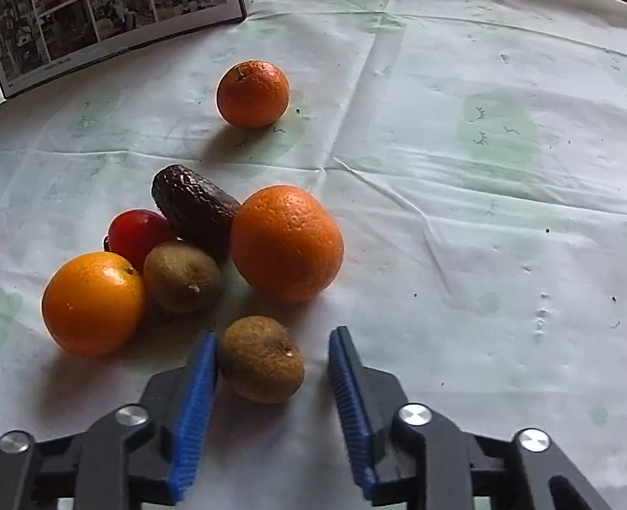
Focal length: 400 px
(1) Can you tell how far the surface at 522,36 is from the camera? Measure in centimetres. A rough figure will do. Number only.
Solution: 24
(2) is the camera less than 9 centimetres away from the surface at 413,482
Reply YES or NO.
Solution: YES
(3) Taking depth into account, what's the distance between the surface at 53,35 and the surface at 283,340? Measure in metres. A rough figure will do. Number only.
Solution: 0.40
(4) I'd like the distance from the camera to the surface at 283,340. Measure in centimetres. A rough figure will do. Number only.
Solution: 11
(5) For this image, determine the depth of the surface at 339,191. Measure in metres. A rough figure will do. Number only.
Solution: 0.17
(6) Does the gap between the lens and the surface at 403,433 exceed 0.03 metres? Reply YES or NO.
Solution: YES
